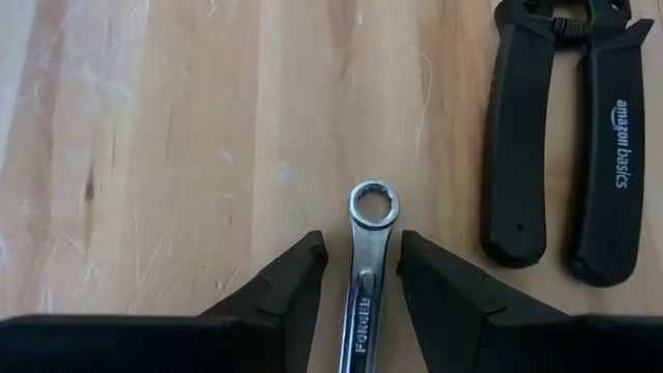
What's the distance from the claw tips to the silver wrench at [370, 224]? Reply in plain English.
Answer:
Straight-line range from the fingertips to the silver wrench at [370, 224]: 18 millimeters.
